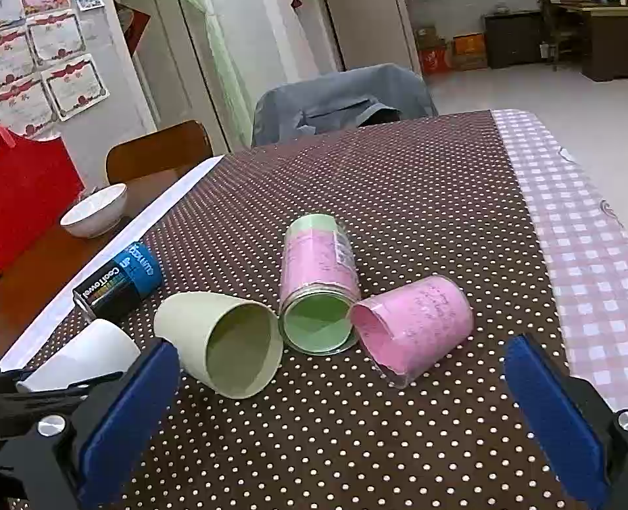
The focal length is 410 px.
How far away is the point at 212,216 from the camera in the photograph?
2.109 ft

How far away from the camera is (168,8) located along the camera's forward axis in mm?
2045

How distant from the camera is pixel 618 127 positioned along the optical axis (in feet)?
6.493

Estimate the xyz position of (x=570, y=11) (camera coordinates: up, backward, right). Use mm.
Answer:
(2346, -2838, 2477)

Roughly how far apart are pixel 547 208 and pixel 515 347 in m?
0.367

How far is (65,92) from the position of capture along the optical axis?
1196mm

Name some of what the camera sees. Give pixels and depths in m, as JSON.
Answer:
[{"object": "tablecloth", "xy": [340, 477], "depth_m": 0.234}, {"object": "blue-and-black can", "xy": [120, 283], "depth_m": 0.445}, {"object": "pink-and-green can", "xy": [317, 280], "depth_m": 0.309}, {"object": "pale green cup", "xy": [225, 339], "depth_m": 0.329}, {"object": "white cup", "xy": [87, 352], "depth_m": 0.245}, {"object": "pink cup", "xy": [416, 329], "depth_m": 0.254}]

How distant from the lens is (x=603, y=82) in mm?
2741

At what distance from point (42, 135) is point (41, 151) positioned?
290mm

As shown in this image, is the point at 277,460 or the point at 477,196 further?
the point at 477,196

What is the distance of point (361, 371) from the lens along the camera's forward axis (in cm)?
30.4

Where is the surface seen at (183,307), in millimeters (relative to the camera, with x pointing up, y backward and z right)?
(-43, -318, -106)

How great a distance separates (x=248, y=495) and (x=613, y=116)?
3.013 meters

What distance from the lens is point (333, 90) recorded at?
103.1 centimetres

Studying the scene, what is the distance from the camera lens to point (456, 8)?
3.970m

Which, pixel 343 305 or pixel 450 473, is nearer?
pixel 450 473

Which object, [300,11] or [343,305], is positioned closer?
[343,305]

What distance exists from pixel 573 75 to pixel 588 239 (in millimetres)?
3940
